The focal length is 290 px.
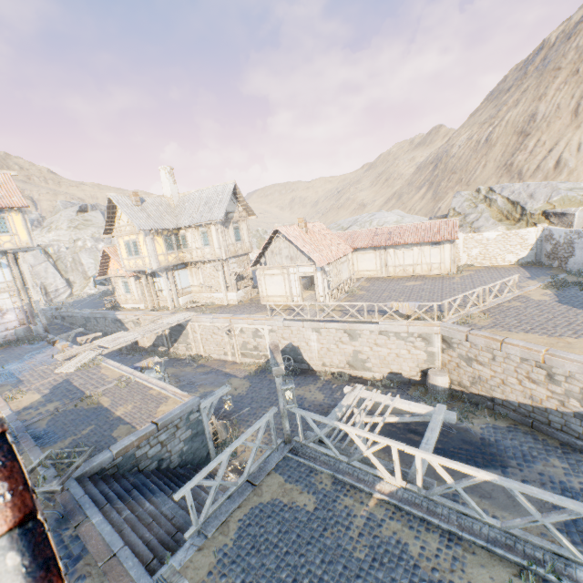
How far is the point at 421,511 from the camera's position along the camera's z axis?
226 inches

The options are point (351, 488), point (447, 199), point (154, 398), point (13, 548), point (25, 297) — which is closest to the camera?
point (13, 548)

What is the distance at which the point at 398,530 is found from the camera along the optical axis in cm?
551

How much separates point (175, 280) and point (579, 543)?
26.4 metres

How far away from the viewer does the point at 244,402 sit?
53.2ft

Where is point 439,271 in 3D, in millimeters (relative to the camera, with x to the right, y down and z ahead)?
(12941, -1712, 25484)

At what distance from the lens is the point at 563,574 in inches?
179

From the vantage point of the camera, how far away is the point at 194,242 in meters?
24.7

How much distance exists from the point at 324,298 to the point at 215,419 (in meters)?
10.9

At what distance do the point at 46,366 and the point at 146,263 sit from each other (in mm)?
9838

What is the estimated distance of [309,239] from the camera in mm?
21938

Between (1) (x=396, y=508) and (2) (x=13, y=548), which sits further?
(1) (x=396, y=508)

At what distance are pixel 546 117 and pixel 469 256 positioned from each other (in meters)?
43.7

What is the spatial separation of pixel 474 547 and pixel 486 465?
6.70m

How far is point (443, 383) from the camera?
1405 centimetres

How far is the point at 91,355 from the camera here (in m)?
16.6

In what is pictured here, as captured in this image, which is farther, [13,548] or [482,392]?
[482,392]

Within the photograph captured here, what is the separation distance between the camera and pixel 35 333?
921 inches

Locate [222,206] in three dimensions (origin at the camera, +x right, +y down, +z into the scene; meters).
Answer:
(-5.43, -6.73, 23.03)

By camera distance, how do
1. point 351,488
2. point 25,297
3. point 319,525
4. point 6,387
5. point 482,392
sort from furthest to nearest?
1. point 25,297
2. point 6,387
3. point 482,392
4. point 351,488
5. point 319,525

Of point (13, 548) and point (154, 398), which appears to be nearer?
point (13, 548)

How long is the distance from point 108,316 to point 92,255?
33137mm

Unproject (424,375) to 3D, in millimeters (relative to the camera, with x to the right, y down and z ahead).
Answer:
(7069, 4494, 15547)
